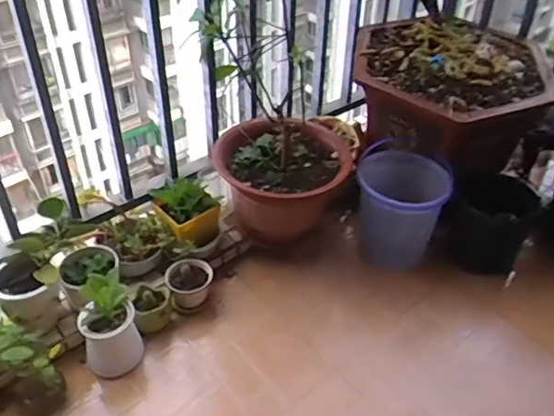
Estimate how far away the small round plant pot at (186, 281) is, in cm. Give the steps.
Edge pixels: (189, 258), (189, 310)
True size: about 11.4 cm
Size in the image = 310 - 258 = 52 px
Focal length: about 530 px
Distance from the camera = focal length * true size / size in the image = 530 * 11.4 / 52 = 116.2 cm
